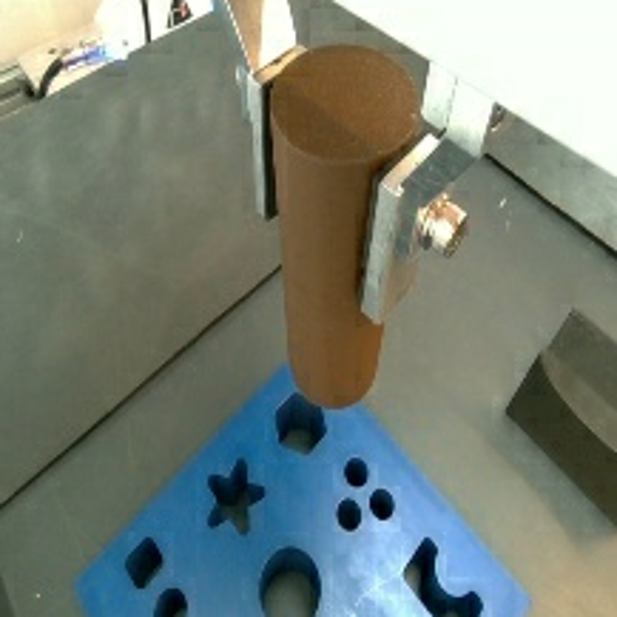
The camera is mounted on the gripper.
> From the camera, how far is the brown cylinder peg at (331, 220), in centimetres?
About 12.5 centimetres
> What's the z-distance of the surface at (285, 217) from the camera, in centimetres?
About 13.6 centimetres
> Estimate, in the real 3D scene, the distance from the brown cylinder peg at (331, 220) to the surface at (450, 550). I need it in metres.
About 0.263 metres
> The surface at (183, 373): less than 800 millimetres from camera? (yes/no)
Yes
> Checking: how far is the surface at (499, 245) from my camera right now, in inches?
About 21.1 inches
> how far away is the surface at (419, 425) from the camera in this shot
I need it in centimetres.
About 42.0 centimetres
